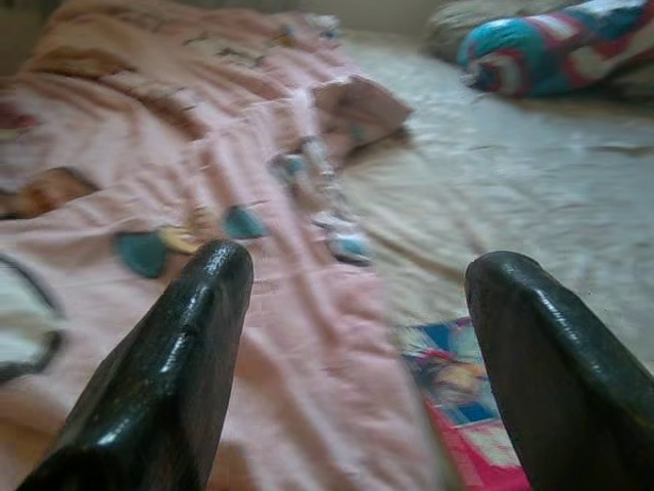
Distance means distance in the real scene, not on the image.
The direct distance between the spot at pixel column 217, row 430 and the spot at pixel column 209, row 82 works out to 77.1 cm.
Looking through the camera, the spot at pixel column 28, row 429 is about 19.9 cm away.
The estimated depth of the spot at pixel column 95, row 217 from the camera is 34.7 cm.
